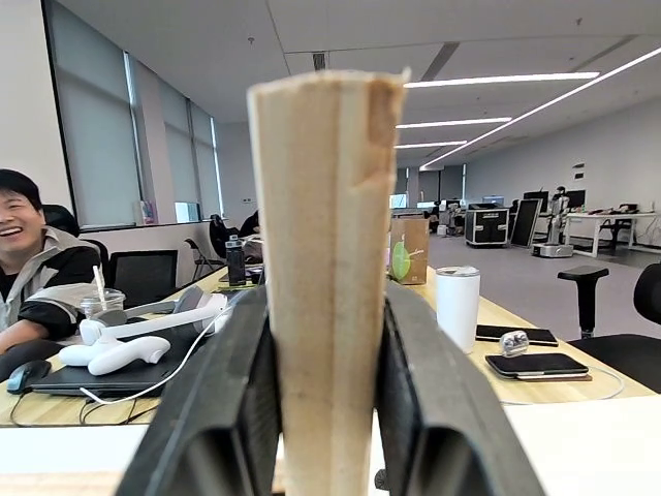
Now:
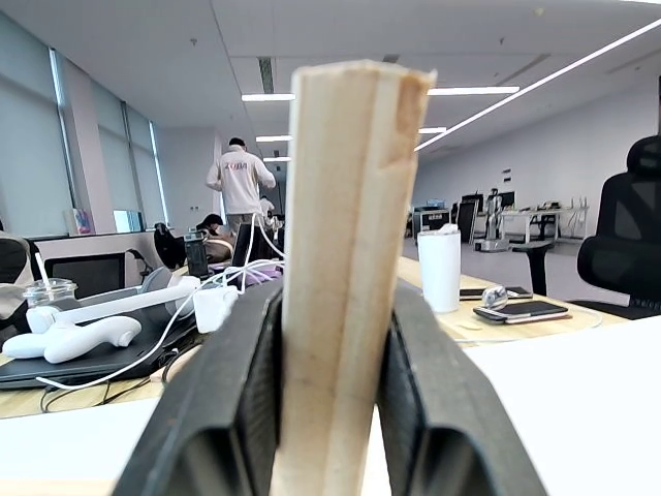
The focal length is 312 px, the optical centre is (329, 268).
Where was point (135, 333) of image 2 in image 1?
[164, 351]
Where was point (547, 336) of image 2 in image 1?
[553, 403]
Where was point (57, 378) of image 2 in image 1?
[96, 390]
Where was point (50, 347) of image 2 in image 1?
[93, 360]
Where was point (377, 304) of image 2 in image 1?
moved
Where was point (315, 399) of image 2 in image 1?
moved
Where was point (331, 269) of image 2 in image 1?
moved
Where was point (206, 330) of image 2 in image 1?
hidden
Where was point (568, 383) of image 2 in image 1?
[550, 470]
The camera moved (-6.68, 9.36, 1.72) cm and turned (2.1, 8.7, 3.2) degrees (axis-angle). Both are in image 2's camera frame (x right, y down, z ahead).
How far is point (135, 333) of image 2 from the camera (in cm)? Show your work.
Match in image 1: (164, 351)
Lens distortion: small
Corrected for the turn = (164, 351) rotated by (-2.1, -8.7, -3.2) degrees = (101, 384)
Shift in y = 384 - 333 = 51 px
Pixels from centre = 384 - 268 = 116 px
Depth = (focal length · move down - pixels from centre · move ahead) / shift = (312 · 9.36 - 116 · 1.72) / 51 = (2920.32 - 199.52) / 51 = 2720.8 / 51 = 53.3 cm
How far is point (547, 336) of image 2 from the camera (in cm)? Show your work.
Match in image 1: (553, 403)
Lens distortion: small
Corrected for the turn = (553, 403) rotated by (-2.1, -8.7, -3.2) degrees = (497, 393)
Shift in y = 393 - 336 = 57 px
Pixels from centre = 393 - 268 = 125 px
Depth = (focal length · move down - pixels from centre · move ahead) / shift = (312 · 9.36 - 125 · 1.72) / 57 = (2920.32 - 215) / 57 = 2705.32 / 57 = 47.5 cm
